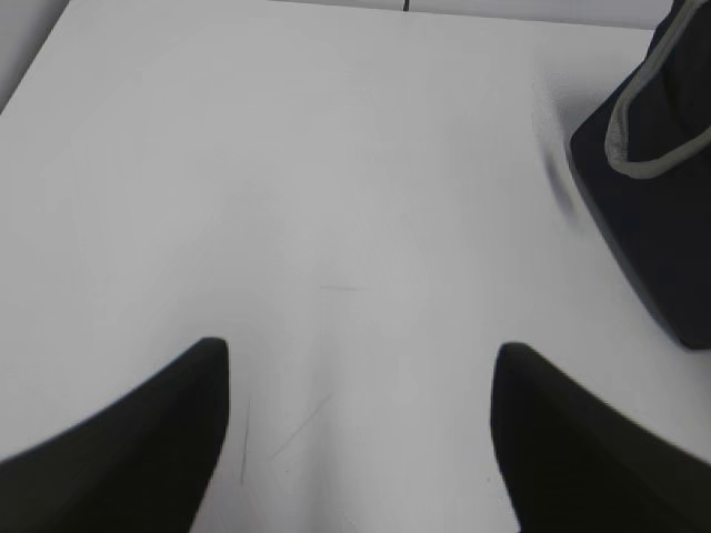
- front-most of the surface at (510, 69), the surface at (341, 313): the surface at (341, 313)
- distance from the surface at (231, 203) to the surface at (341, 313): 13.6 centimeters
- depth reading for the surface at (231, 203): 44.5 centimeters
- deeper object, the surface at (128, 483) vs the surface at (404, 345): the surface at (404, 345)
